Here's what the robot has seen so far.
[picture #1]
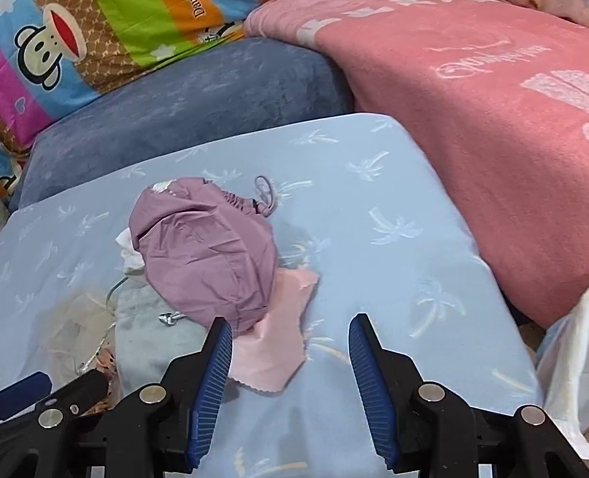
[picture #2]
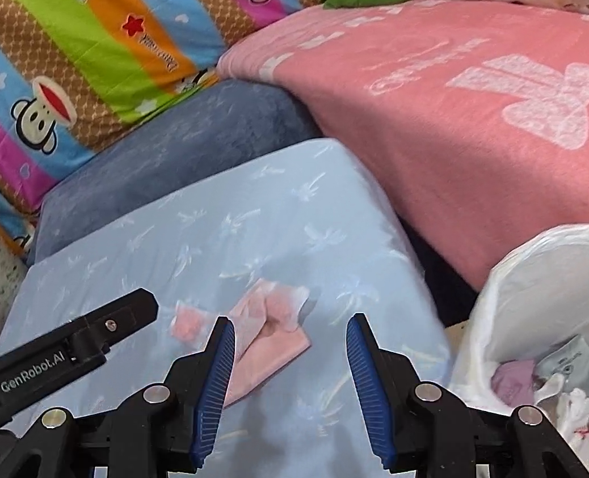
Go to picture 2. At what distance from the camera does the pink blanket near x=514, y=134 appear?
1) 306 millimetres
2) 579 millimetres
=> 1) 306 millimetres
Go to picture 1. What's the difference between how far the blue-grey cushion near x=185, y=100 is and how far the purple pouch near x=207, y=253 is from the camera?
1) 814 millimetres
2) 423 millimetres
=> 2) 423 millimetres
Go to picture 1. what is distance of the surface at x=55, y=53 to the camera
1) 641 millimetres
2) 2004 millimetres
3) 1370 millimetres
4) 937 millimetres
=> 1) 641 millimetres
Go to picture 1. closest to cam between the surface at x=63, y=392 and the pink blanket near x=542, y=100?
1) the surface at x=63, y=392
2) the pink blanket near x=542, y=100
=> 1) the surface at x=63, y=392
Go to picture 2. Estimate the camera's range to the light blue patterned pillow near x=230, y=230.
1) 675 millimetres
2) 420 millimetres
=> 2) 420 millimetres
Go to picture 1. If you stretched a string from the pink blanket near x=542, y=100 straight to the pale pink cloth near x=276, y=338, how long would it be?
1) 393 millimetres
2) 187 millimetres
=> 1) 393 millimetres
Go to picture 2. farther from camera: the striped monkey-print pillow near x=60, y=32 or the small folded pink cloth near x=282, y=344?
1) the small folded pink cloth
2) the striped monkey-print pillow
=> 2) the striped monkey-print pillow
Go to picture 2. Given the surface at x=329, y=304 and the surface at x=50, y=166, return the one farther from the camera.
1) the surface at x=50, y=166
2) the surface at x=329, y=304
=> 1) the surface at x=50, y=166
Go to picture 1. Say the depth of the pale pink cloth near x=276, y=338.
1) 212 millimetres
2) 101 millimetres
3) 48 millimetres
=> 1) 212 millimetres
